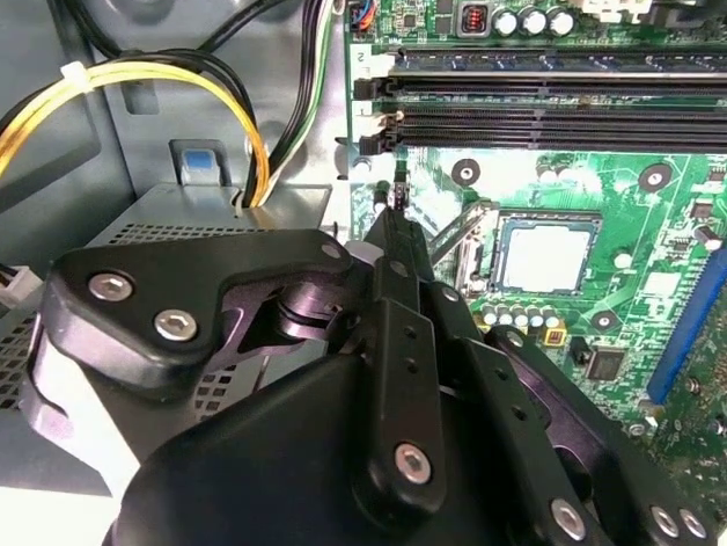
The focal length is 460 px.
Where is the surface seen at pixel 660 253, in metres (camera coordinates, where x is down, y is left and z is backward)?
(-0.009, -0.132, -0.203)

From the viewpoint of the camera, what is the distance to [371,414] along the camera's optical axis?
6.9 cm

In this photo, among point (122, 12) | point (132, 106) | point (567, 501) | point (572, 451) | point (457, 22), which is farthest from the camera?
point (132, 106)

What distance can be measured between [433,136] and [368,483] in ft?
0.48

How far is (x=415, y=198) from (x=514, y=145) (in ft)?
0.15

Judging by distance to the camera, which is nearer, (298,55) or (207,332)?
(207,332)

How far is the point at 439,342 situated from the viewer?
11.0cm

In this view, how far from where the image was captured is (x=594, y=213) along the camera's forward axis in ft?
0.64

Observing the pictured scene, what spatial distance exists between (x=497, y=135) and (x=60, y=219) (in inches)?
6.95

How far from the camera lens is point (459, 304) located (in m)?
0.12

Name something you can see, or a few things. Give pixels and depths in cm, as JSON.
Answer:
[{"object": "silver-topped cpu", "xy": [545, 256], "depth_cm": 20.3}]

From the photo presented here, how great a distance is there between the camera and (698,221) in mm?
192

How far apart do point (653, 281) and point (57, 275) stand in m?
0.23

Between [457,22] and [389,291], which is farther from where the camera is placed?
[457,22]

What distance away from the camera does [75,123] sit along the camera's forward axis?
0.18 meters

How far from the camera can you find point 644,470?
90 mm

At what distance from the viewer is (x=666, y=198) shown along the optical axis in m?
0.19

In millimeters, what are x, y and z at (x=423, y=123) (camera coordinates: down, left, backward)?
(-58, -23, -176)
